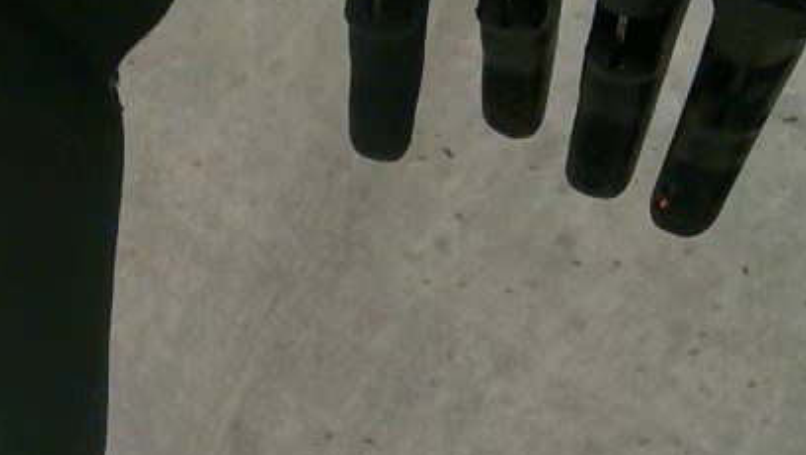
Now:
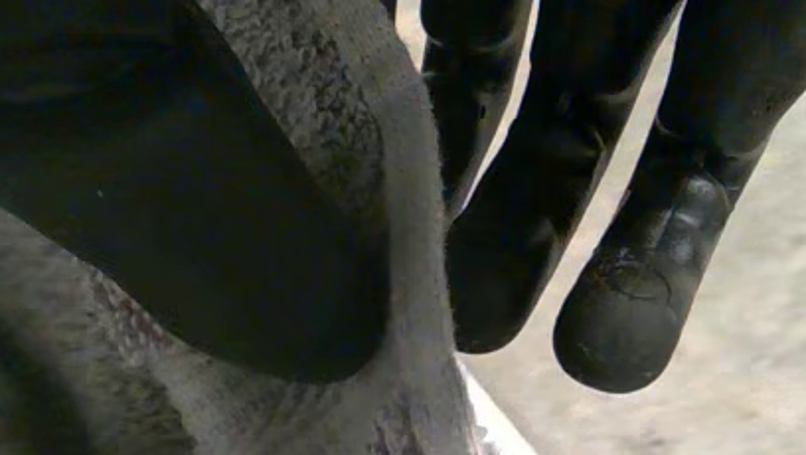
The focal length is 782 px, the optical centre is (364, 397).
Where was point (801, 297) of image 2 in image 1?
[451, 425]
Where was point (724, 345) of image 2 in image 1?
out of view
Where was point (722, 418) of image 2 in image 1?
out of view
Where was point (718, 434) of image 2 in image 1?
out of view
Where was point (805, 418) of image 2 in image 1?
out of view
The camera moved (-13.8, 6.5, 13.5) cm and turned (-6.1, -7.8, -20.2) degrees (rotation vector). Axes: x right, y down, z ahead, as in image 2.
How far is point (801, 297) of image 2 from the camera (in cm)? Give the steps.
In image 1: (451, 425)
Lens distortion: small
With the camera's turn undone = (451, 425) rotated by (6.1, 7.8, 20.2) degrees = (558, 391)
Parallax in x = 558 - 801 = -243 px
Pixels from centre = 558 - 364 = 194 px
Depth = (focal length * move right - pixels from centre * move ahead) / parallax = (782 * (-13.8) - 194 * 13.5) / (-243) = (-10791.6 - 2619) / (-243) = -13410.6 / (-243) = 55.2 cm
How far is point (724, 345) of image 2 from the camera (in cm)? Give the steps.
In image 1: out of view, so can't triangulate
Depth ~ 56.4 cm
